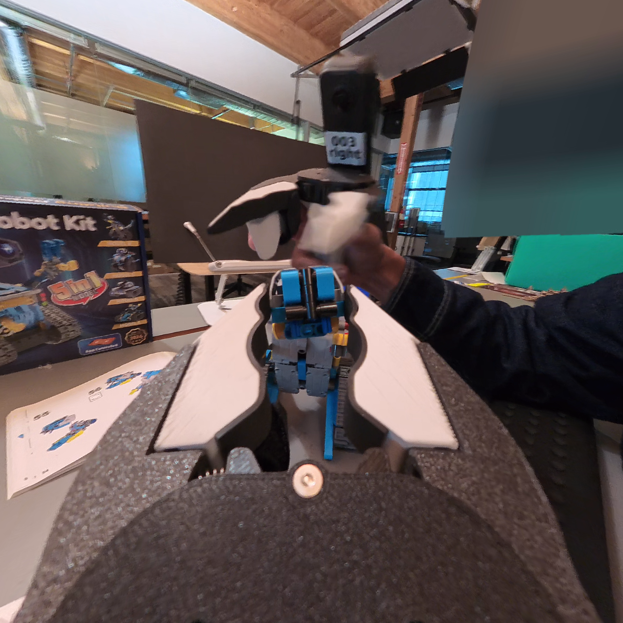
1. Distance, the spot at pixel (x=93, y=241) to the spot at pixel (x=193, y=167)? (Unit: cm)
23.1 centimeters.
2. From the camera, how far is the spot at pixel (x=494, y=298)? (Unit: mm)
991 millimeters.
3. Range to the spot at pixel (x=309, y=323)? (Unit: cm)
13.3 centimeters.
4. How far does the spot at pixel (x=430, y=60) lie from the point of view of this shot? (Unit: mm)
710 millimeters.
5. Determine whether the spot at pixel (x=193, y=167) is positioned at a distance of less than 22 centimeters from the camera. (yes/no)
No.
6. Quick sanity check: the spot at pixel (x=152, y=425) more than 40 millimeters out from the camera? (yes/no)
Yes.
